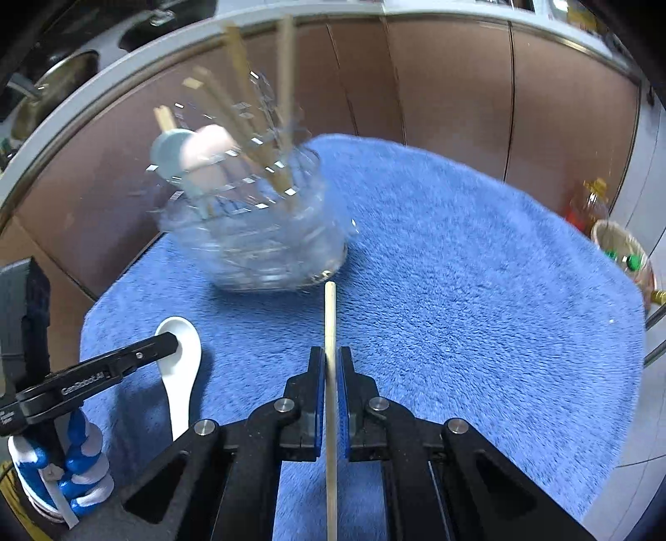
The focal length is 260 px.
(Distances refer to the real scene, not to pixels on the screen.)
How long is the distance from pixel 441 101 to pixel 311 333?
96.0cm

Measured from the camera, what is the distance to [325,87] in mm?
553

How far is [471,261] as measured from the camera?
0.197 m

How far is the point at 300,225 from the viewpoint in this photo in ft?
0.552

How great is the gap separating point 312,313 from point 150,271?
272 millimetres

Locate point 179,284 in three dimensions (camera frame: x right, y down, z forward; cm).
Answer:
(-18.2, -0.7, 27.3)

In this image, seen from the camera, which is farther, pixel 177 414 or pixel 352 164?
pixel 352 164

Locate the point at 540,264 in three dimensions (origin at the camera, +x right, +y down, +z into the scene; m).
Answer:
(0.194, -0.023, 0.175)

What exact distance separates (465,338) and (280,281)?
0.153 meters

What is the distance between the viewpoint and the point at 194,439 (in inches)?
2.20

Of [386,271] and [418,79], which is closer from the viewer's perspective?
[386,271]

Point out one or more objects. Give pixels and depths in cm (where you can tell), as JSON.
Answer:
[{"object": "clear utensil holder", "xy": [258, 246]}, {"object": "chopstick", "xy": [330, 333], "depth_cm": 12.9}]

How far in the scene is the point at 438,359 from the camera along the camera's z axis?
0.528ft

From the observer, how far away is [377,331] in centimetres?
18.5

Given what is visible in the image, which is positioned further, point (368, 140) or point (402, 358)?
point (368, 140)

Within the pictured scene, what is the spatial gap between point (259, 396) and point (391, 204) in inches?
8.93

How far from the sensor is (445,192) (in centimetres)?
25.3

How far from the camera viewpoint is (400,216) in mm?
249
